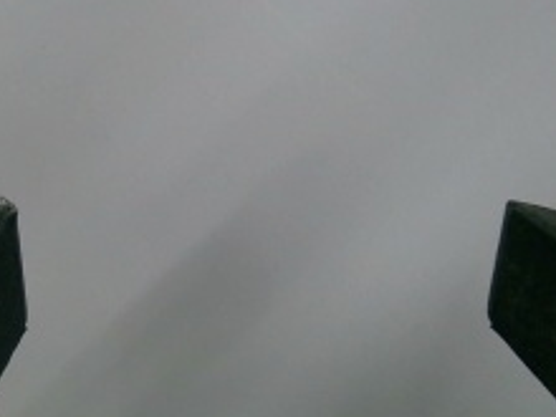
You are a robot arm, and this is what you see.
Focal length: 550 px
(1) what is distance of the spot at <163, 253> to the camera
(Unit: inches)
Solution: 6.1 inches.
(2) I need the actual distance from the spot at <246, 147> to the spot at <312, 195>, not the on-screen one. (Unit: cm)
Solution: 2.4 centimetres.
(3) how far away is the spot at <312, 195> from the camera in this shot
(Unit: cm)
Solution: 15.9 centimetres.
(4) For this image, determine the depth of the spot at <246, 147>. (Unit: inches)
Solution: 6.4 inches.
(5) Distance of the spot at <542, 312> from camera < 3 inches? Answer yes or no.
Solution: No.
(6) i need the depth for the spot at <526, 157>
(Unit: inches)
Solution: 6.5 inches.
